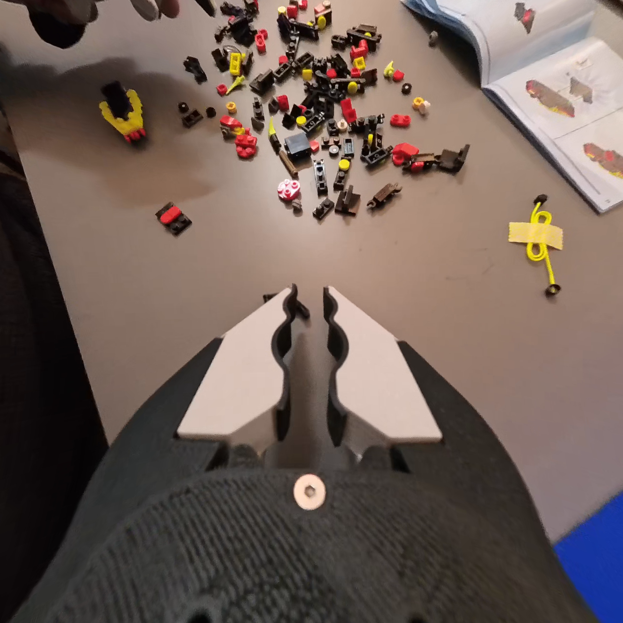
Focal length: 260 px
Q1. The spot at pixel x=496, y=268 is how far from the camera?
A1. 17.6 cm

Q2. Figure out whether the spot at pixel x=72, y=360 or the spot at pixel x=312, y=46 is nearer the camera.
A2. the spot at pixel x=72, y=360

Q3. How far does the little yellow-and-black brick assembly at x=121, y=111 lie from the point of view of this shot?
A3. 20.9 cm

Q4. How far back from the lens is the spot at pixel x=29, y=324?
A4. 16.8 cm

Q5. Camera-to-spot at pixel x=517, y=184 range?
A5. 19.1 cm

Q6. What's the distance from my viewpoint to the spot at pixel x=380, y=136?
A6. 20.5 cm

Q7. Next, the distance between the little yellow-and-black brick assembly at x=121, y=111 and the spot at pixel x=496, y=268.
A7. 30.8 cm

